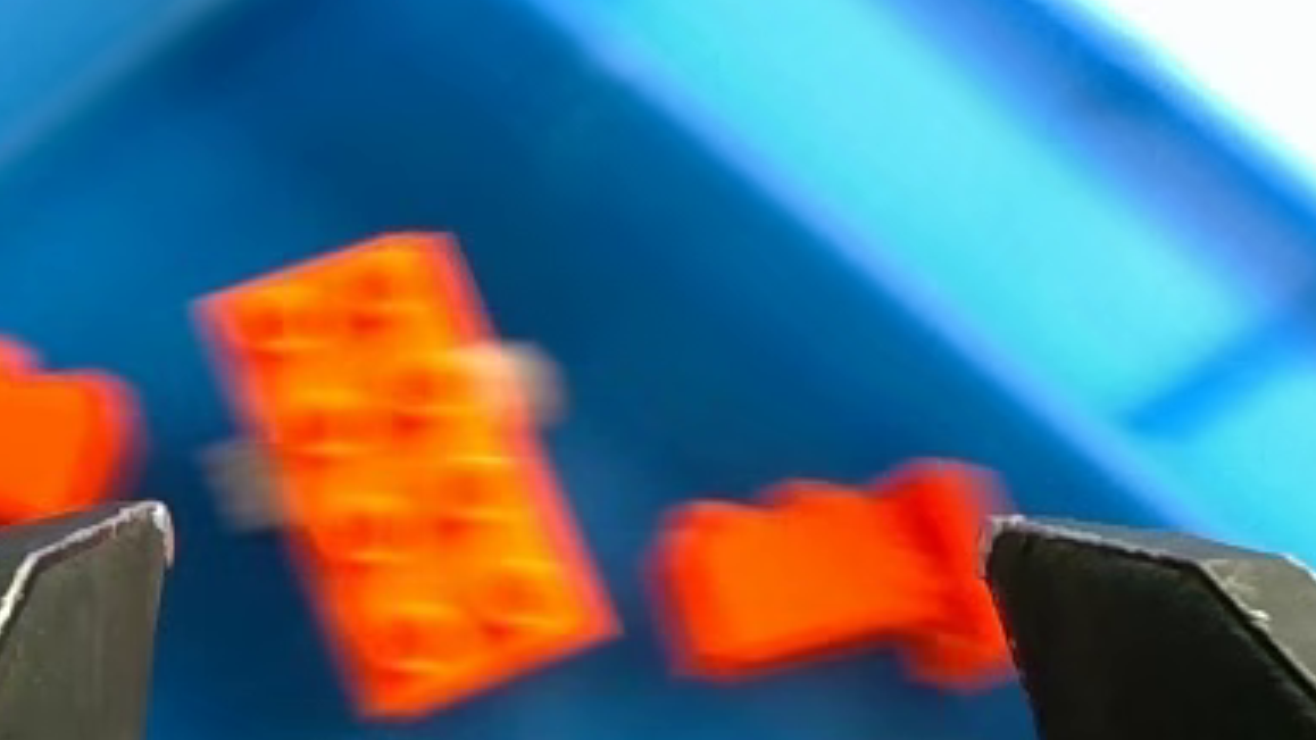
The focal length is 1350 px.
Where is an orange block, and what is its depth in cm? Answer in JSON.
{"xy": [451, 584], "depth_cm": 15.3}
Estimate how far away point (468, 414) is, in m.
0.159
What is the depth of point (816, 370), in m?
0.184
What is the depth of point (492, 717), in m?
0.165
